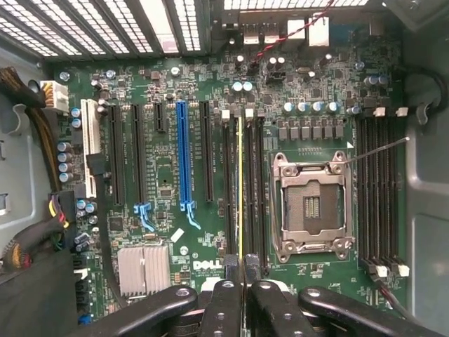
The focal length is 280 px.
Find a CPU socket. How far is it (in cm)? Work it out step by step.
Position in the image: (311, 201)
Endpoints: (309, 163), (313, 252)
Apparent span = sqrt((313 - 309)^2 + (252 - 163)^2) = 89 px
Actual span: about 8.3 cm
Distance from the camera = focal length * actual span / apparent span = 280 * 8.3 / 89 = 26.1 cm
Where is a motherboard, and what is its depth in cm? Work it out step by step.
Position in the image: (226, 147)
Endpoints: (61, 178), (403, 166)
Apparent span = sqrt((403 - 61)^2 + (178 - 166)^2) = 342 px
Actual span: about 31.6 cm
Distance from the camera = focal length * actual span / apparent span = 280 * 31.6 / 342 = 25.9 cm
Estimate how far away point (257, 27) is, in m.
0.235
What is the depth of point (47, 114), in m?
0.234
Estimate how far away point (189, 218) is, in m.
0.240
